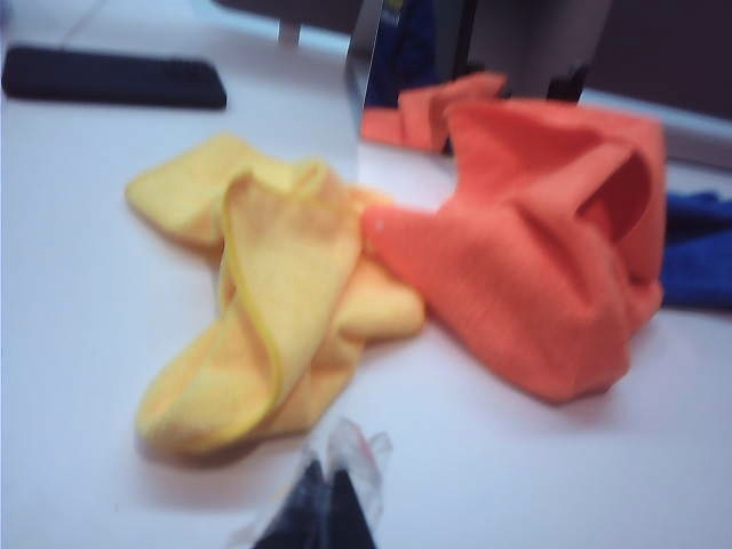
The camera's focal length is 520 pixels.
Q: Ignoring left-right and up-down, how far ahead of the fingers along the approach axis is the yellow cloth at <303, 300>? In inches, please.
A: Approx. 5.8in.
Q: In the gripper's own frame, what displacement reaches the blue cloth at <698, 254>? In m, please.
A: You'd move 0.264m to the right, 0.108m down and 0.312m forward.
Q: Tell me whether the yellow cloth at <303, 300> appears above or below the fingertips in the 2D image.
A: The yellow cloth at <303, 300> appears above the fingertips in the 2D image.
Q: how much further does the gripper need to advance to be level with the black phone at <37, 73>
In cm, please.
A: 35.8cm along the approach axis.
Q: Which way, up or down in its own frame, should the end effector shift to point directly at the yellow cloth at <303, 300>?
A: The gripper should go down.
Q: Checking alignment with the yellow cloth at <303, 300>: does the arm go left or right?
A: The answer is left.
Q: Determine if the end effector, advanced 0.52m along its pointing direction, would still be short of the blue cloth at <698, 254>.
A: no
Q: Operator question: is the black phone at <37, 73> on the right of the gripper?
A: no
